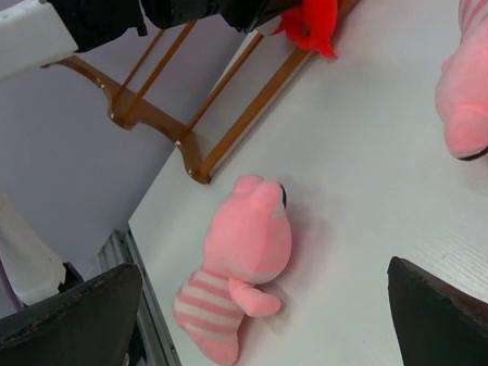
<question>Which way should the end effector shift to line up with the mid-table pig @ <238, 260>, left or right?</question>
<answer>left</answer>
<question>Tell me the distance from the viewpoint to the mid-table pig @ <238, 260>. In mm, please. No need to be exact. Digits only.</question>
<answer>425</answer>
